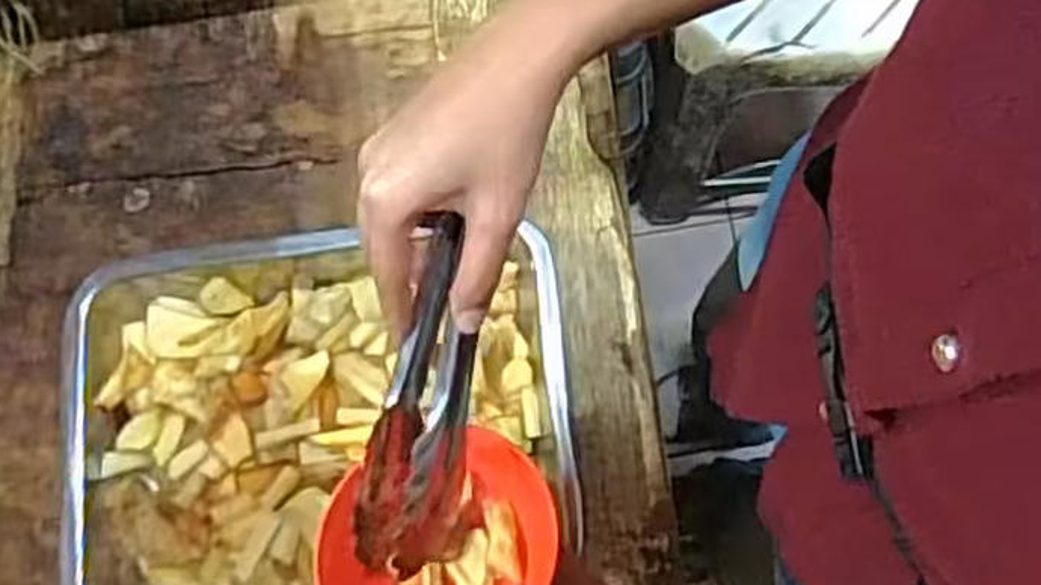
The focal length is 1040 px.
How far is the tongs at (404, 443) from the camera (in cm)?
46.6
